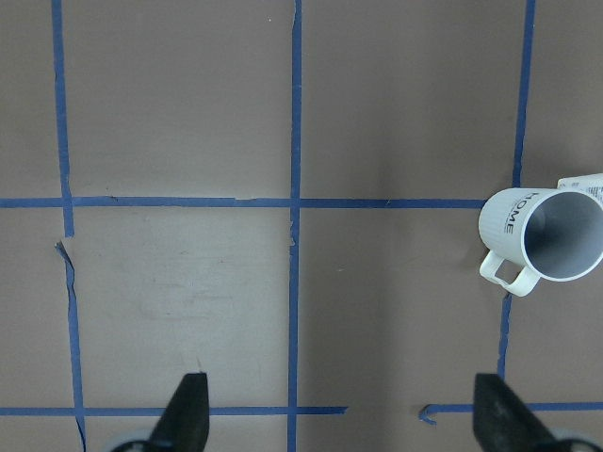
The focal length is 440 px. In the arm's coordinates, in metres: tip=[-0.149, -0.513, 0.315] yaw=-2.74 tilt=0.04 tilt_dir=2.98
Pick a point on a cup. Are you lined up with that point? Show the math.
Cup: pixel (541, 235)
Spot straight below the gripper: (306, 244)
Error right in the picture ≈ 0.255 m
Error up in the picture ≈ 0.006 m
Picture right, in the arm's axes = (cos(yaw), sin(yaw)) = (cos(-2.74), sin(-2.74)) = (-0.920, -0.391)
Picture up, in the arm's axes = (-sin(yaw), cos(yaw)) = (0.391, -0.920)
Move = error right * picture right + error up * picture up = 0.255 * (-0.920, -0.391) + 0.006 * (0.391, -0.920) = (-0.232, -0.105) m
Goal = tip + move = (-0.149, -0.513) + (-0.232, -0.105) = (-0.381, -0.618) m
Length of the move = sqrt((-0.232)^2 + (-0.105)^2) = 0.255 m
Lined up (within 0.02 m)? 0.255 >= 0.02, so no
